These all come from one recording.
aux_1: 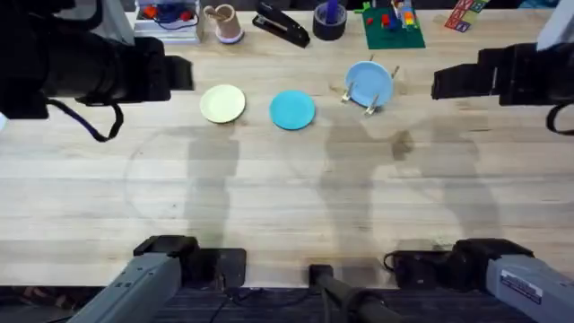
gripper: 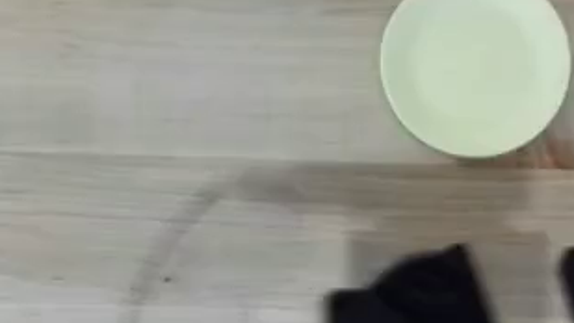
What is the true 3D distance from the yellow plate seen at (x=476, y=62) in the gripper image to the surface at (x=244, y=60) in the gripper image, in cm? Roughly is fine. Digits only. 14
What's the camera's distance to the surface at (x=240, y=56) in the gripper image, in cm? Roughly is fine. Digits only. 43
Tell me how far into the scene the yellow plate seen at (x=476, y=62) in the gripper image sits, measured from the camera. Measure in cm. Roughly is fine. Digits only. 41
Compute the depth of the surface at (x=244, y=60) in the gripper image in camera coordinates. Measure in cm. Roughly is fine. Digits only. 43
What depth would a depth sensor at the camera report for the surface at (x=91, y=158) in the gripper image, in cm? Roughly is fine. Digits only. 43
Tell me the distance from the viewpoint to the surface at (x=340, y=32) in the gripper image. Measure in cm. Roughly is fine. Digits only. 42
